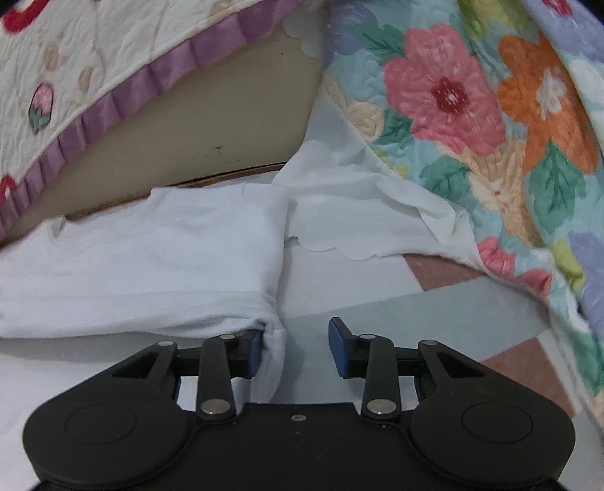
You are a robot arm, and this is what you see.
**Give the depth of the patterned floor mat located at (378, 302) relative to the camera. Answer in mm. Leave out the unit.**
181

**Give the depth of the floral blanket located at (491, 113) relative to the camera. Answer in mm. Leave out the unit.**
225

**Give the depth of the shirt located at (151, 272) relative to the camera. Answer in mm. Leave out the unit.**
204

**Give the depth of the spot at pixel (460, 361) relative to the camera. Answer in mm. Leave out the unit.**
74

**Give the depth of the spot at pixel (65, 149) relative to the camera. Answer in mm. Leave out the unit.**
276

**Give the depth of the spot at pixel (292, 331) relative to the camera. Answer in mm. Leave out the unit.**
171

